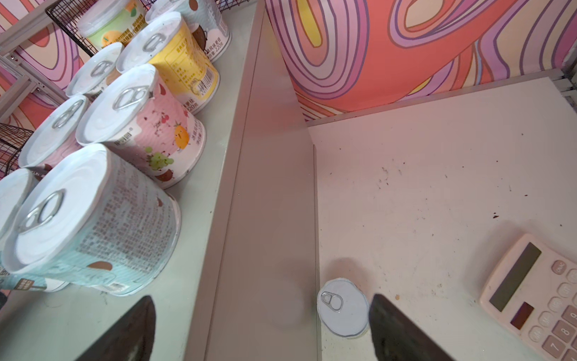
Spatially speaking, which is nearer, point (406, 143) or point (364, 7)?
point (364, 7)

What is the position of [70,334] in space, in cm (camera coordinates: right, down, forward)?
(-15.2, 10.1, 15.0)

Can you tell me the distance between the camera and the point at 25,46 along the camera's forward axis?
520mm

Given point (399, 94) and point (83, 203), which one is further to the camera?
point (399, 94)

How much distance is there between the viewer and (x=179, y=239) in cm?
15.8

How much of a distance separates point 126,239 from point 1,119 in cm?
75.3

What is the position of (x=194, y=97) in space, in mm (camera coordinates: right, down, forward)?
(-91, -75, 216)

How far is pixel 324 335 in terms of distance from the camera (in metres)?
0.41

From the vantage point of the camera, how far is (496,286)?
35.4cm

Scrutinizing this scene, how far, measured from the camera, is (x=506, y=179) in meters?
0.45

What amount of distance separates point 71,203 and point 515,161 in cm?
61.1

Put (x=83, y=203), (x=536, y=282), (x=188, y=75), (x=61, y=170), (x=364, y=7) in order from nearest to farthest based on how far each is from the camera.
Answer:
1. (x=83, y=203)
2. (x=61, y=170)
3. (x=188, y=75)
4. (x=536, y=282)
5. (x=364, y=7)

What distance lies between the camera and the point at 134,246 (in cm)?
13.1

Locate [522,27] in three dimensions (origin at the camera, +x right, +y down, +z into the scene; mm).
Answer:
(419, -261, 485)

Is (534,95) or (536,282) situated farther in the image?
(534,95)

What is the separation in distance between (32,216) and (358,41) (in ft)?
1.87

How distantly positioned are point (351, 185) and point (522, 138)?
29.5 centimetres

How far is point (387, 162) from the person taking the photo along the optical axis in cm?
53.2

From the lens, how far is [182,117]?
0.569ft

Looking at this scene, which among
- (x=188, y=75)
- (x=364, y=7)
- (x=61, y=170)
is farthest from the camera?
(x=364, y=7)

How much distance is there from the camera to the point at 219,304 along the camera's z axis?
15.3 cm

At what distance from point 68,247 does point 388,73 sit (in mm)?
623

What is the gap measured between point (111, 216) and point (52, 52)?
747mm
